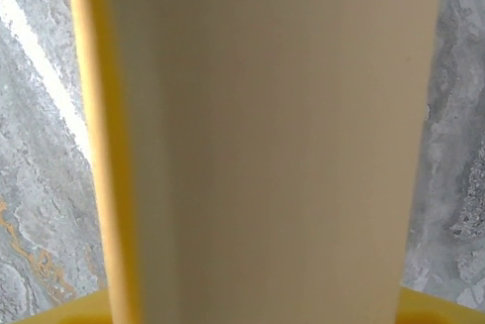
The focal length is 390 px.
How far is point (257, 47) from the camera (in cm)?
4.3
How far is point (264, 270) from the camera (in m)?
0.049
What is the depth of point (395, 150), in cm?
4.8
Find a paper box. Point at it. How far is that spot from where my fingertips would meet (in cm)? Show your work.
Where the fingertips would meet: at (252, 291), depth ≈ 9.3 cm
Paper box: at (266, 125), depth ≈ 4.5 cm
Ahead = object depth - fingertip depth = 4.5 - 9.3 = -4.8 cm
Right of the fingertips ≈ 0.1 cm
Down from the fingertips ≈ -3.8 cm
Straight-line distance = √(ahead² + right² + down²) = √((-4.8)² + 0.1² + (-3.8)²) = 6.1 cm
